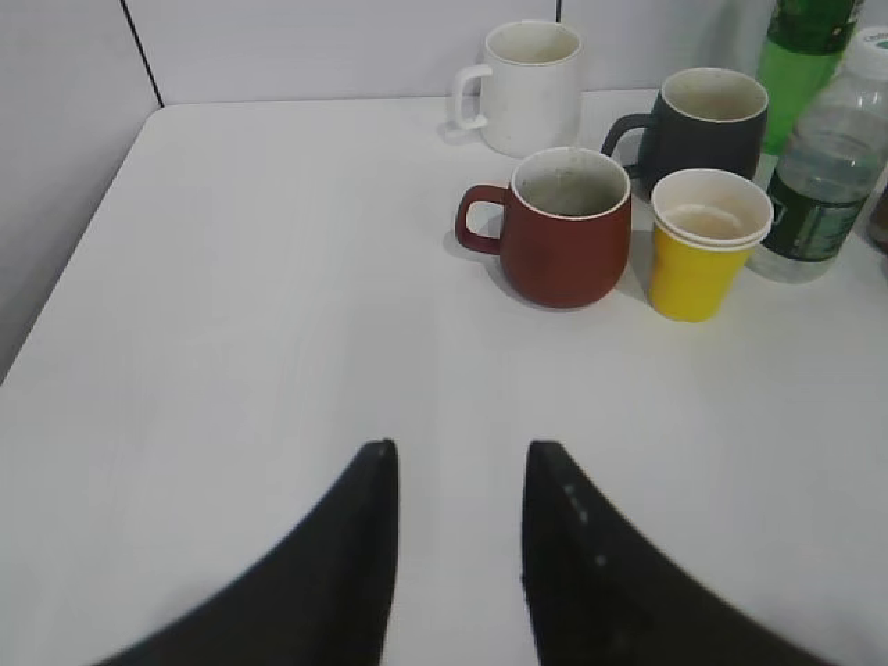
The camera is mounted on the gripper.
Q1. For a straight-on approach to the bottle at (830,165), what lateral and vertical repositioning does the gripper need first?
A1. That's 229 millimeters to the right and 8 millimeters up.

Q2. Please find the distance between the handle at (482,193) and the gripper's fingertips.
A2. The handle at (482,193) is 368 millimeters away.

Q3. Is the red cup right of the gripper or left of it?
A3. Right, judging by the image.

Q4. How far must the end effector move forward until its tips are level with the red cup?
A4. Something like 316 millimeters.

